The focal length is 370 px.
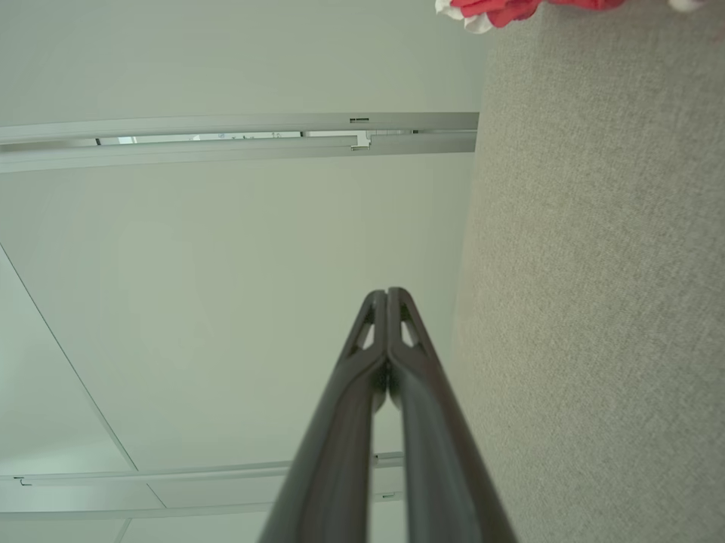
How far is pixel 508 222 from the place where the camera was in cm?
29.2

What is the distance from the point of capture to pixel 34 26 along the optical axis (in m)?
0.592

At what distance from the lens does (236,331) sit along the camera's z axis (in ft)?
2.793

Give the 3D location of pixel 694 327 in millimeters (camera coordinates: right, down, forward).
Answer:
(127, 22, 135)

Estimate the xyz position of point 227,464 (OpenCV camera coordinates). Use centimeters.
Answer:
(-38.7, 55.8, 107.4)

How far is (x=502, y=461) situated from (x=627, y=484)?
0.167 meters

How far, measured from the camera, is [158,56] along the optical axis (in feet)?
2.041

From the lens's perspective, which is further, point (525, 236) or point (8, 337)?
point (8, 337)

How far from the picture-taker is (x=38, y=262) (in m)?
0.757

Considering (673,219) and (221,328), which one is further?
(221,328)

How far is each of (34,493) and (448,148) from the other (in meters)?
1.556

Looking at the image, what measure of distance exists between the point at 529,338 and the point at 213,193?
24.56 inches

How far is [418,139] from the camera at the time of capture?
0.675m

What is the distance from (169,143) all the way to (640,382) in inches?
28.94

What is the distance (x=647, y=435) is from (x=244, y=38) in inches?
28.76

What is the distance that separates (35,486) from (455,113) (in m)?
1.559

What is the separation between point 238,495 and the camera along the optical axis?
113.7 centimetres

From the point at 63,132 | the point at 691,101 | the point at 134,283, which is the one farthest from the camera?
the point at 134,283

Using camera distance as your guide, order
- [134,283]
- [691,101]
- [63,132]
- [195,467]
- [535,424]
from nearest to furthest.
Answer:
[691,101], [535,424], [63,132], [134,283], [195,467]

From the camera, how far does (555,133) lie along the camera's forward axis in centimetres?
21.8

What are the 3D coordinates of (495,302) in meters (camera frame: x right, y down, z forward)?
(0.118, 0.027, 0.325)

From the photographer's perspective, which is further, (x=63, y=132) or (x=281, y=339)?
(x=281, y=339)

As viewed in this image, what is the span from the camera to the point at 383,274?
792 millimetres
